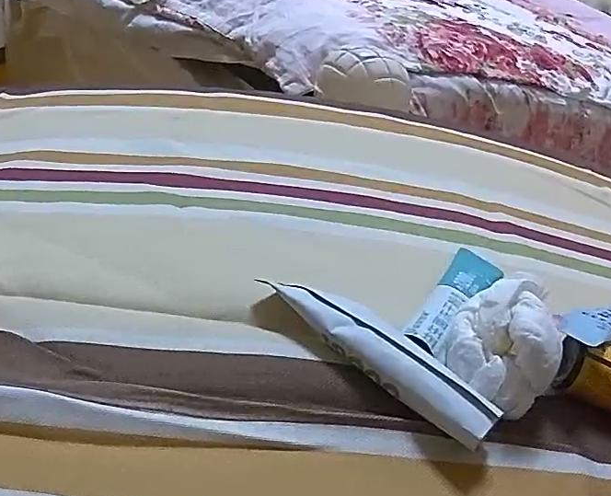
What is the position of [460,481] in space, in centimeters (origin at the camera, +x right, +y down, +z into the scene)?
(4.9, 6.6, 15.4)

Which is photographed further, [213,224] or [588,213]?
[588,213]

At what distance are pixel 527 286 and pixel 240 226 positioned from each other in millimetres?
121

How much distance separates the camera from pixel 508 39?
0.833 m

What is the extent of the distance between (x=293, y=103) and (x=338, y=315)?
235mm

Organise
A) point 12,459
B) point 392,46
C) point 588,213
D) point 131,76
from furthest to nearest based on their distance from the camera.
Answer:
point 131,76
point 392,46
point 588,213
point 12,459

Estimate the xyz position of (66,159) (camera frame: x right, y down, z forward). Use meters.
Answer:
(-0.120, -0.050, 0.273)

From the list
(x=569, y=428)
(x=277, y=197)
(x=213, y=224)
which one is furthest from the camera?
(x=277, y=197)

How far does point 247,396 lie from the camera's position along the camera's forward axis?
16.6 centimetres

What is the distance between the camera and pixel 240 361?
0.579 ft

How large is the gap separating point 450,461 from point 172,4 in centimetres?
74.2

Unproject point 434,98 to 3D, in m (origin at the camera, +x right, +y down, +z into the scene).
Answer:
(0.150, -0.175, 0.624)

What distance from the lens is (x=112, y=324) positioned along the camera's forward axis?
180 mm

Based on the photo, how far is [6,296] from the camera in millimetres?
182

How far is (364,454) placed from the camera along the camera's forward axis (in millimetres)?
156

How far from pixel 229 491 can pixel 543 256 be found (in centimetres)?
21.2

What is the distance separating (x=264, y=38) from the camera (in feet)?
1.937

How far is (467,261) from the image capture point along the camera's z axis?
0.249 meters

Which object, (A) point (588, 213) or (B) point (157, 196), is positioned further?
(A) point (588, 213)

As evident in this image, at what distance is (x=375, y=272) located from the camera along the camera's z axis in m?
0.233

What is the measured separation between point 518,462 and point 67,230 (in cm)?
19.3

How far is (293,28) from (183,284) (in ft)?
1.501
